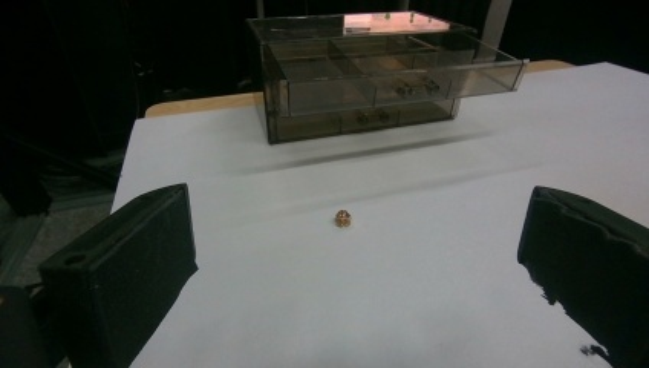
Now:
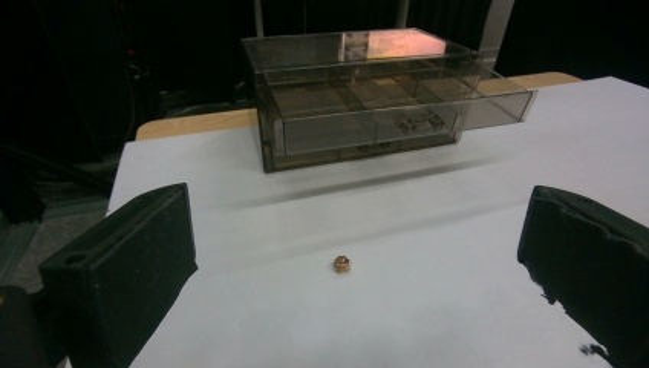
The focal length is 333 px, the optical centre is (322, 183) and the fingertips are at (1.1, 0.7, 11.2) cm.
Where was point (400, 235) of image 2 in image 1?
[399, 195]
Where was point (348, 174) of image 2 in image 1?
[349, 145]
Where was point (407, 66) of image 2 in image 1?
[406, 44]
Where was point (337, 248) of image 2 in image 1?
[338, 206]
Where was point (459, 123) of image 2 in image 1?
[454, 90]
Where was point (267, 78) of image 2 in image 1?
[271, 49]
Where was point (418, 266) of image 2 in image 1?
[416, 221]
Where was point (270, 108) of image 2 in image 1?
[274, 75]
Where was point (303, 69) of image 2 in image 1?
[307, 40]
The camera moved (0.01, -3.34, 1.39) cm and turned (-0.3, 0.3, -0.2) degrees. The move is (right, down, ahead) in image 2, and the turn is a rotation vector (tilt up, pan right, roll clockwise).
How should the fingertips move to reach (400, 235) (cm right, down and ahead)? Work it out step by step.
Match in image 1: (399, 195)
Lens distortion: small
Without the rotation = (399, 195) rotated by (0.3, -0.3, 0.2) degrees = (397, 194)
Shift in y = 194 − 235 = -41 px
Pixels from centre = 194 − 183 = 11 px
Depth = (focal length × move down − pixels from centre × move ahead) ÷ shift = (333 × (-3.34) − 11 × 1.39) ÷ (-41) = (-1112.22 − 15.29) ÷ (-41) = -1127.51 ÷ (-41) = 27.5 cm
Right of the camera = (x − centre x) × depth ÷ focal length = (400 − 322) × 27.5 ÷ 333 = 6.4 cm
Down from the camera = (y − centre y) × depth ÷ focal length = (235 − 183) × 27.5 ÷ 333 = 4.3 cm
Offset = (right, down, depth) − fingertips = (6.4, 4.3, 27.5) − (1.1, 0.7, 11.2) = (5.3, 3.6, 16.3) cm
Would the fingertips close on that exact spot? no
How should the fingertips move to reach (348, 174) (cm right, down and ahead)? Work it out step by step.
Match in image 1: (349, 145)
Lens distortion: small
Without the rotation = (349, 145) rotated by (0.3, -0.3, 0.2) degrees = (347, 143)
Shift in y = 143 − 174 = -31 px
Pixels from centre = 143 − 183 = -40 px
Depth = (focal length × move down − pixels from centre × move ahead) ÷ shift = (333 × (-3.34) − (-40) × 1.39) ÷ (-31) = (-1112.22 − (-55.6)) ÷ (-31) = -1056.62 ÷ (-31) = 34.1 cm
Right of the camera = (x − centre x) × depth ÷ focal length = (348 − 322) × 34.1 ÷ 333 = 2.7 cm
Down from the camera = (y − centre y) × depth ÷ focal length = (174 − 183) × 34.1 ÷ 333 = -0.9 cm
Offset = (right, down, depth) − fingertips = (2.7, -0.9, 34.1) − (1.1, 0.7, 11.2) = (1.6, -1.6, 22.9) cm
Would the fingertips close on that exact spot? no
